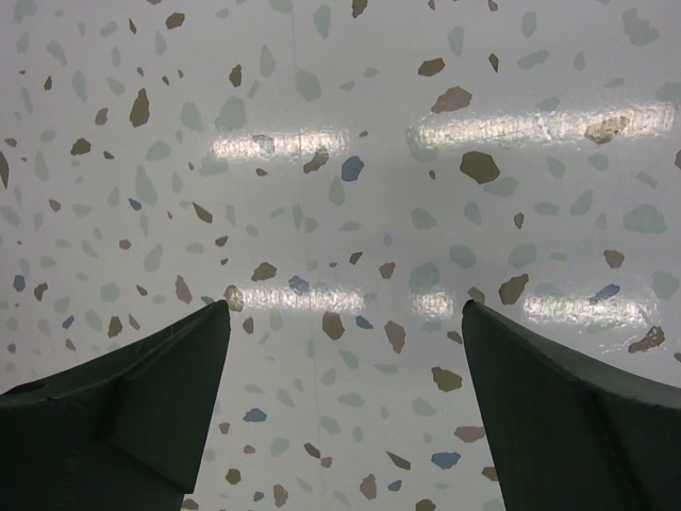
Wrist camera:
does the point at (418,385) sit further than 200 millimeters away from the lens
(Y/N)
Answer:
Y
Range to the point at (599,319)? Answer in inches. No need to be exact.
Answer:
9 inches
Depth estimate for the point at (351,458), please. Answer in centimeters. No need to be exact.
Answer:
29 centimeters
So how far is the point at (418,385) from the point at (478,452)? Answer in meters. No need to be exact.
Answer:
0.06 meters
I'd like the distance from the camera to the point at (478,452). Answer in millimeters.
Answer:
261 millimeters
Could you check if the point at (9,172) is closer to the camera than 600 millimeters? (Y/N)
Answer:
Y
